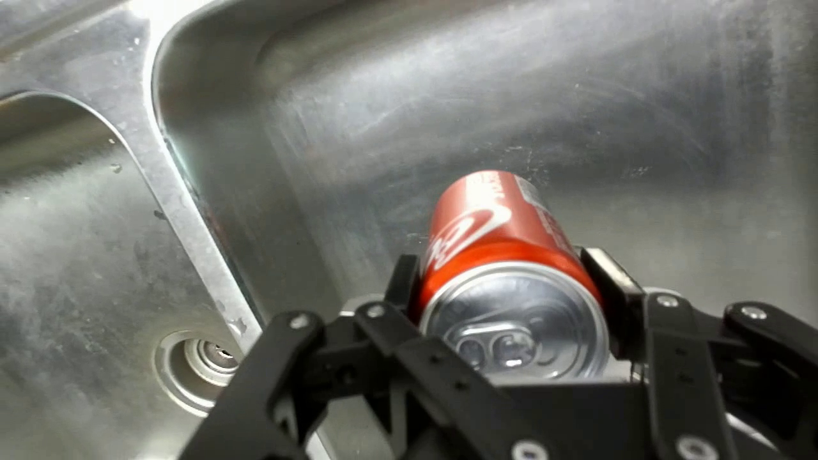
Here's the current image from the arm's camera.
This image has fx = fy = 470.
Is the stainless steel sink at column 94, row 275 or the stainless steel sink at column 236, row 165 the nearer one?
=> I'd say the stainless steel sink at column 236, row 165.
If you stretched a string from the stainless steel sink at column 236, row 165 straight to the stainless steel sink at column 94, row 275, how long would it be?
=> ~27.4 cm
